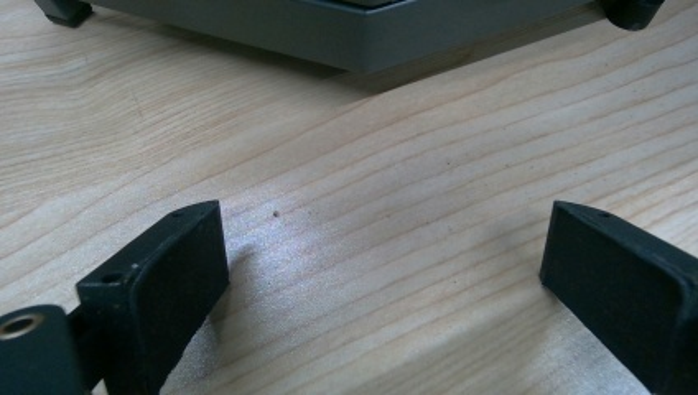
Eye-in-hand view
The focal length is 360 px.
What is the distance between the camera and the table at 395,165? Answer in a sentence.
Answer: In this image, the depth of the table at 395,165 is roughly 0.145 m.
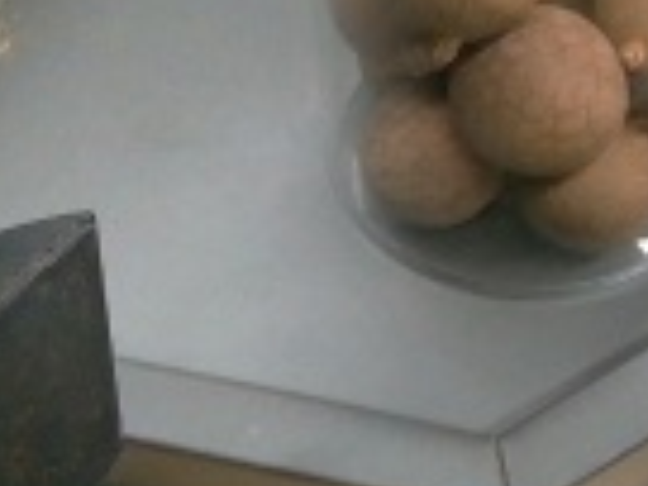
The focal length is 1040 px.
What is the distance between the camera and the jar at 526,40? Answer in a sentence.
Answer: In this image, the depth of the jar at 526,40 is roughly 0.156 m.
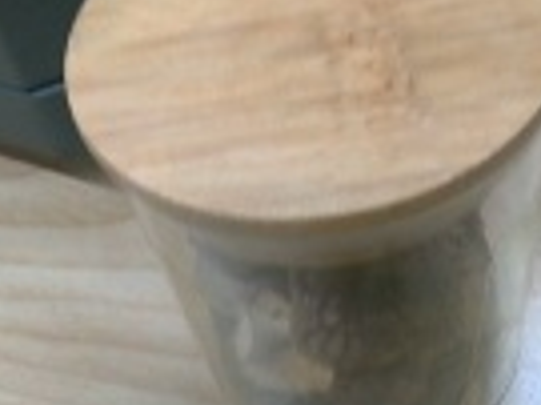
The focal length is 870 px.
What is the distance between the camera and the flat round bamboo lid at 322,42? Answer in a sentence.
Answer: In this image, the depth of the flat round bamboo lid at 322,42 is roughly 0.113 m.
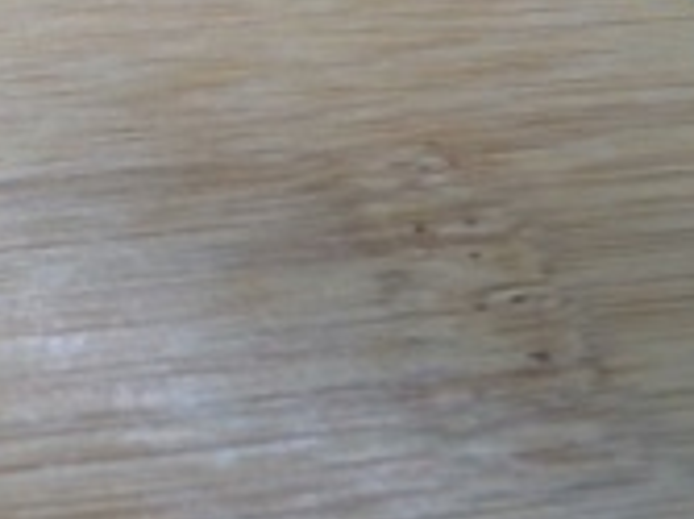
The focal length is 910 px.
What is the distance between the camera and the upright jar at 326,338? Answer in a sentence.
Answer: In this image, the depth of the upright jar at 326,338 is roughly 0.066 m.
